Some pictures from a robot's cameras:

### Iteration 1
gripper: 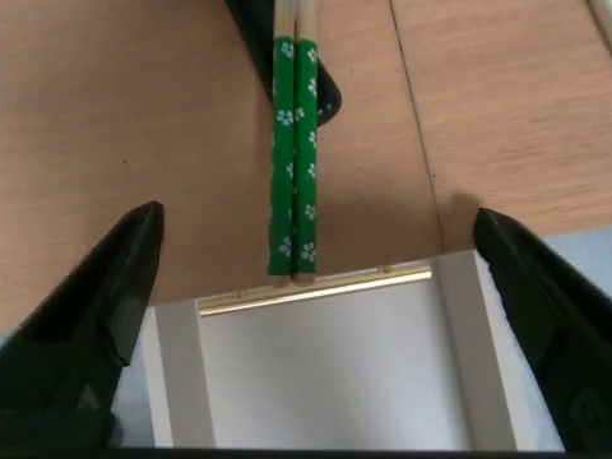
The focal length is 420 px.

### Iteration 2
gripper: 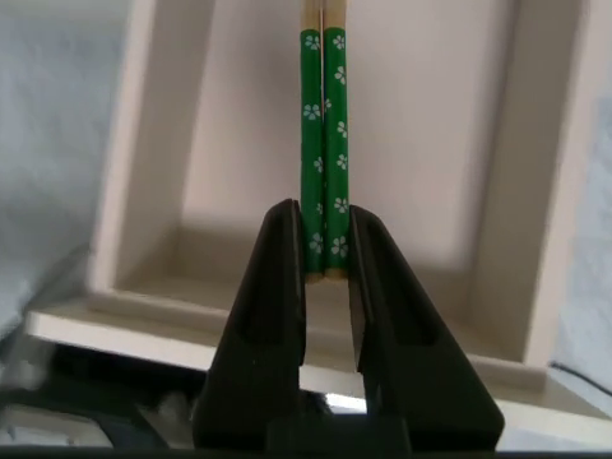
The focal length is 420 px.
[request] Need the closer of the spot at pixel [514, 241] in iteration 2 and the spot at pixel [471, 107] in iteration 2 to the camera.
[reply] spot at pixel [514, 241] in iteration 2
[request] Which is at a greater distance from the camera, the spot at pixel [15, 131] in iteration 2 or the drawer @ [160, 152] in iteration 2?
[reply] spot at pixel [15, 131] in iteration 2
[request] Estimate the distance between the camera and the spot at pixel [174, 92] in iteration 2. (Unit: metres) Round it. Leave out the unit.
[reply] 0.41
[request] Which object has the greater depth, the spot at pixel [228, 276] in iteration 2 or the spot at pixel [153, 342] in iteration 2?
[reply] spot at pixel [228, 276] in iteration 2
